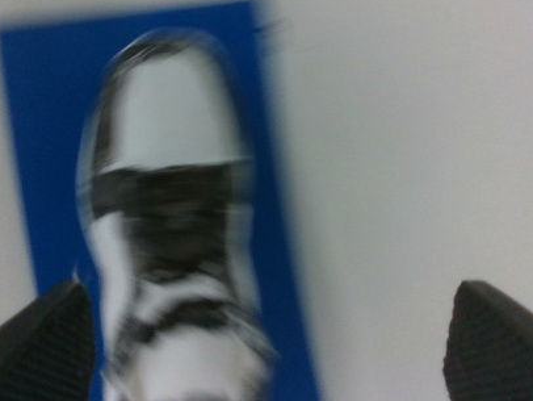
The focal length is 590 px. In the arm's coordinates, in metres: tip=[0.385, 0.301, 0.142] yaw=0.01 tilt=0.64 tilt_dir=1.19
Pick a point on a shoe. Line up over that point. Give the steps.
Shoe: pixel (171, 191)
Spot straight below the gripper: (214, 322)
Error right in the image: about -0.013 m
Error up in the image: about 0.036 m
Image right, in the arm's axes = (cos(yaw), sin(yaw)) = (cos(0.01), sin(0.01)) = (1.000, 0.010)
Image up, in the arm's axes = (-sin(yaw), cos(yaw)) = (-0.010, 1.000)
Move = error right * image right + error up * image up = -0.013 * (1.000, 0.010) + 0.036 * (-0.010, 1.000) = (-0.013, 0.036) m
Target = tip + move = (0.385, 0.301) + (-0.013, 0.036) = (0.372, 0.337) m
Length of the move = sqrt((-0.013)^2 + 0.036^2) = 0.038 m
Lined up to begin with (within 0.02 m)? 0.038 >= 0.02, so no
